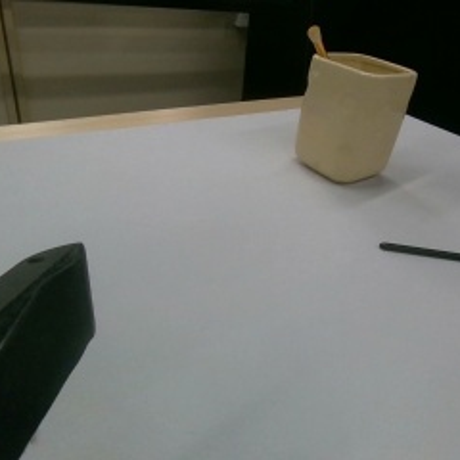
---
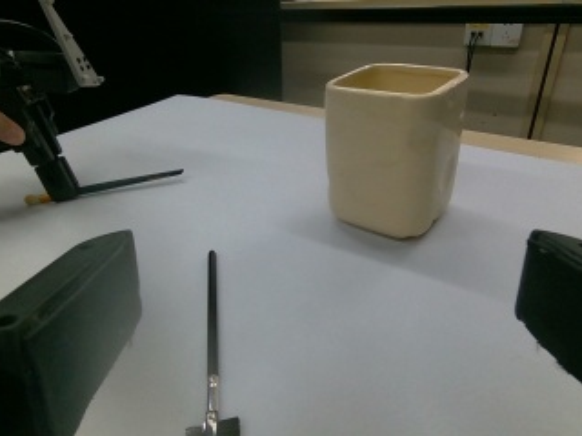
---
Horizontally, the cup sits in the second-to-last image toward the right.
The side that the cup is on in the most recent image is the right.
